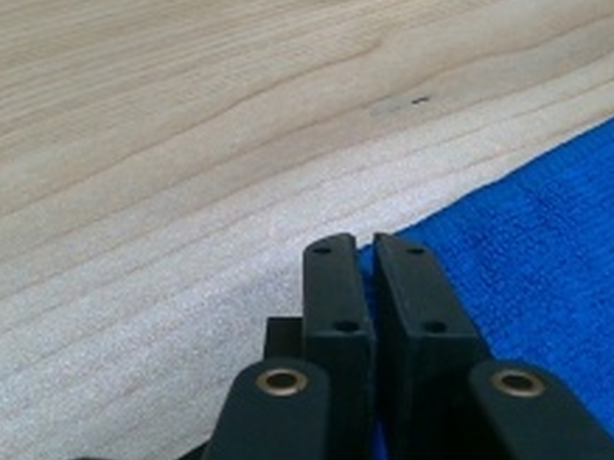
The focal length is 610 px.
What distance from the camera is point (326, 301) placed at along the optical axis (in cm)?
8.2

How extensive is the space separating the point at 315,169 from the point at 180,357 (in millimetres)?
51

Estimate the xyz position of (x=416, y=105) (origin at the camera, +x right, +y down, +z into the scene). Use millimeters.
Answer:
(27, -30, 150)

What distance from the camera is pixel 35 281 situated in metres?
0.110

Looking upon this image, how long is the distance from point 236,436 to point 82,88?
4.01 inches

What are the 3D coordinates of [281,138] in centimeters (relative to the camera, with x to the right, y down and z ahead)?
(-0.6, -2.0, 13.8)

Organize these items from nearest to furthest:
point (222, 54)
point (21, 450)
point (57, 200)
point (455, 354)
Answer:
1. point (455, 354)
2. point (21, 450)
3. point (57, 200)
4. point (222, 54)

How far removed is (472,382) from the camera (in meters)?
0.070

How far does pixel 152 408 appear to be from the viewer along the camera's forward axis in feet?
0.332

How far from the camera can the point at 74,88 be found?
136 millimetres

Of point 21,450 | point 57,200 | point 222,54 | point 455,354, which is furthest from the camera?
point 222,54

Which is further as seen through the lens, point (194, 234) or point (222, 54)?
point (222, 54)

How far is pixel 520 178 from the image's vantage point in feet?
0.428

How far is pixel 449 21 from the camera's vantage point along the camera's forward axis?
0.559 feet

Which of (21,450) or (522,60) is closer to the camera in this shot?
(21,450)

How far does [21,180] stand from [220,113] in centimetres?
4.4

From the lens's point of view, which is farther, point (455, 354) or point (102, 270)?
point (102, 270)

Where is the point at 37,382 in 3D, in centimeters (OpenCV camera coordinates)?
(-4.5, 2.6, 10.0)

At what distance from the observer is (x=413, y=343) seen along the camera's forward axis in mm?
74

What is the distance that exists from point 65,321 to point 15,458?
24 millimetres

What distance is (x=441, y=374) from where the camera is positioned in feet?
0.246

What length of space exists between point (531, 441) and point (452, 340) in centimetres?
1.7

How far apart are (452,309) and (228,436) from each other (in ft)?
0.114
